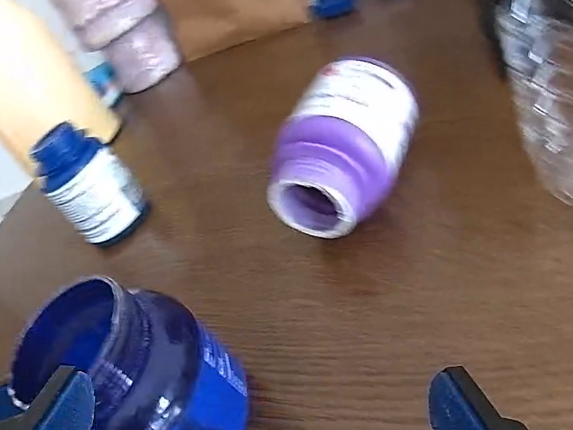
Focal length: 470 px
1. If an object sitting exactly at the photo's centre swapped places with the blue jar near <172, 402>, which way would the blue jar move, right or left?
right
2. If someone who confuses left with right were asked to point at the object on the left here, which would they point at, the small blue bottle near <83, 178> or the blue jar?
the blue jar
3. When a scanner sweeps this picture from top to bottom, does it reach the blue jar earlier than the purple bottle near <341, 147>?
no
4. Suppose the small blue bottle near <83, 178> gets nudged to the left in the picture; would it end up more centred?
no
